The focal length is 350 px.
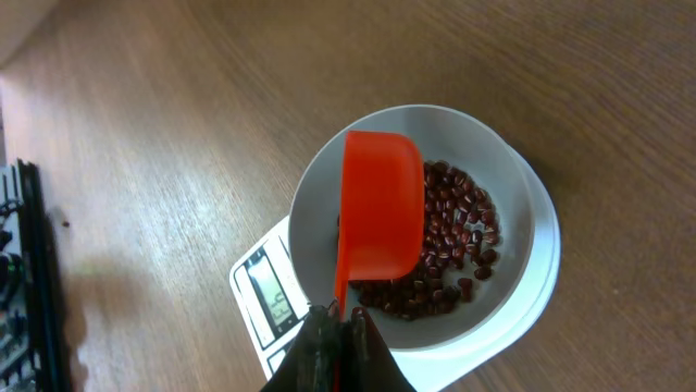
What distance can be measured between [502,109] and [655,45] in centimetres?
9.8

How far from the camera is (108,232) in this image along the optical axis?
1.315 feet

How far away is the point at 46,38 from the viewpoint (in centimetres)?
66.2

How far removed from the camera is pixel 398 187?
0.379ft

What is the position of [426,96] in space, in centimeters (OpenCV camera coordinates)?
(6.6, -8.0, 28.5)

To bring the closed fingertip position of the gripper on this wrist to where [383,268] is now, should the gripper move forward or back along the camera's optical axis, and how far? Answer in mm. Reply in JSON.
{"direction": "forward", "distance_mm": 22}

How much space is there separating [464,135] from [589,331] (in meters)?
0.13

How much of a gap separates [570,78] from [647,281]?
0.451ft

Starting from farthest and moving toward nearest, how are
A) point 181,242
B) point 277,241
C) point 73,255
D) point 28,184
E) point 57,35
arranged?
point 57,35
point 28,184
point 73,255
point 181,242
point 277,241

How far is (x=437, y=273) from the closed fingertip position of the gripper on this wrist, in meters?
0.11

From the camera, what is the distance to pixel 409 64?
0.30m

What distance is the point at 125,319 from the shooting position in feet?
1.14

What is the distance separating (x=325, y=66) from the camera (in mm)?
340

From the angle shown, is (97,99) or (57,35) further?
(57,35)

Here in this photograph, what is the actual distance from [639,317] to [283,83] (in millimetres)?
330

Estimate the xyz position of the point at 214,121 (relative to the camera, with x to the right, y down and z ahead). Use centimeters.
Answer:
(-14.1, -8.0, 38.2)

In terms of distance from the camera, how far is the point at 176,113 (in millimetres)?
415

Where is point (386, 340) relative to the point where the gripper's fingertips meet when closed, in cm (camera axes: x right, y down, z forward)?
(2.0, 3.3, 6.9)

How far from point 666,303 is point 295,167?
265 millimetres

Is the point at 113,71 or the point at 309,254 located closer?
the point at 309,254

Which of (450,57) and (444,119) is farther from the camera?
(450,57)

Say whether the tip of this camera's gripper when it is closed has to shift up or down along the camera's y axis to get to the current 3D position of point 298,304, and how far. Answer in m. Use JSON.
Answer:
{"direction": "down", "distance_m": 0.042}

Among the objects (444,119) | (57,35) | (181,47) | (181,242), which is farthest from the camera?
(57,35)

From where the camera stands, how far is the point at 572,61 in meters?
0.24

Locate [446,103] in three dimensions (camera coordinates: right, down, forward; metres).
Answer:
(0.079, -0.071, 0.275)

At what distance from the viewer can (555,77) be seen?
0.25 meters

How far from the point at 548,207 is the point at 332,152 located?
122mm
